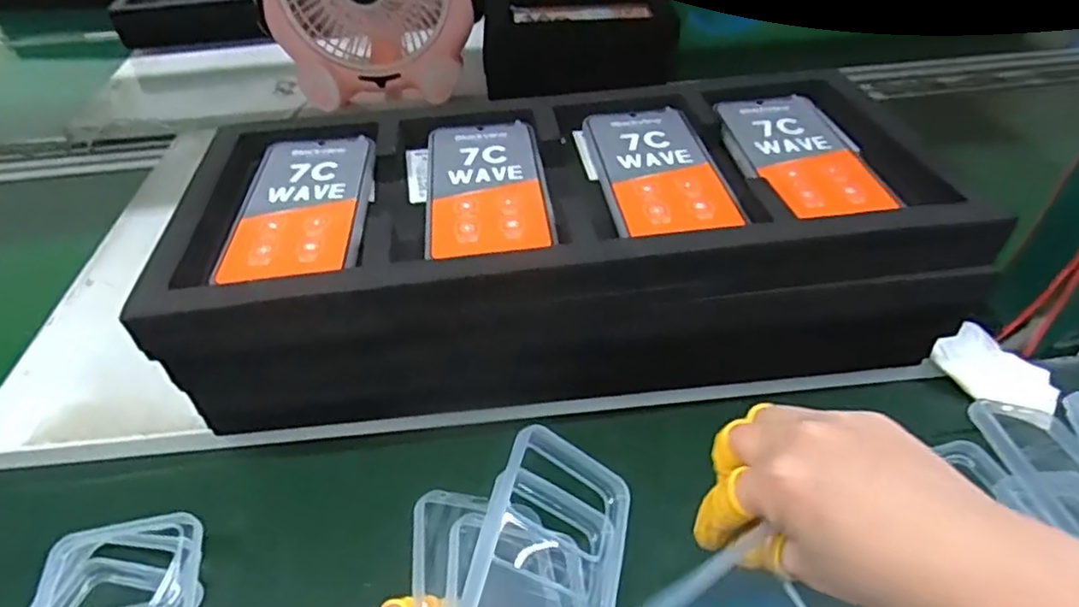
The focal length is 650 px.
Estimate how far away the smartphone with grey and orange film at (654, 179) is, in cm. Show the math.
Edge pixels: (584, 120), (746, 223)
Real size ≈ 13.0 cm
Size in pixels = √((746 - 584)² + (223 - 120)²) = 192 px
Distance from the camera = focal length · real size / size in pixels = 650 · 13.0 / 192 = 44.0 cm
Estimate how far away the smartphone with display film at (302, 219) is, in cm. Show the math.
Edge pixels: (211, 283), (373, 141)
Real size ≈ 14.0 cm
Size in pixels = √((373 - 211)² + (283 - 141)²) = 215 px
Distance from the camera = focal length · real size / size in pixels = 650 · 14.0 / 215 = 42.3 cm
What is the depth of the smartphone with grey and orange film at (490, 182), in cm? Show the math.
Edge pixels: (490, 124), (490, 253)
Real size ≈ 8.6 cm
Size in pixels = 253 - 124 = 129 px
Distance from the camera = focal length · real size / size in pixels = 650 · 8.6 / 129 = 43.3 cm
